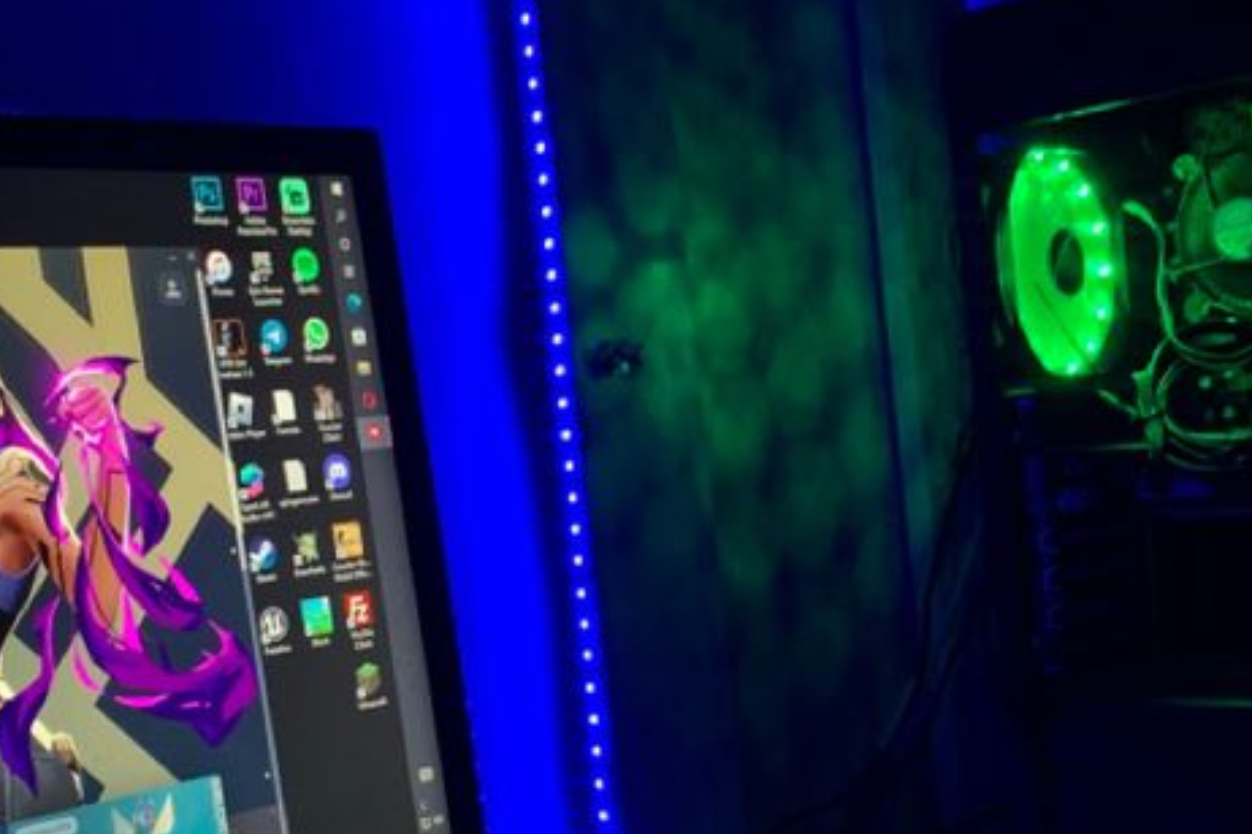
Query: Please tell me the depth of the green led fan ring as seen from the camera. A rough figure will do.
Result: 5 feet or so.
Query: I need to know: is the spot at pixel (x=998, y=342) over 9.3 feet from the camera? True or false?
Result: False.
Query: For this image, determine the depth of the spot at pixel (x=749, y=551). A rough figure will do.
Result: Close to 5 feet.
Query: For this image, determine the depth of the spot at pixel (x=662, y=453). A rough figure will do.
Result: Maybe 5 feet.
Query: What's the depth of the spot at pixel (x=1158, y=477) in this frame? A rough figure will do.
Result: I'd say 4 feet.
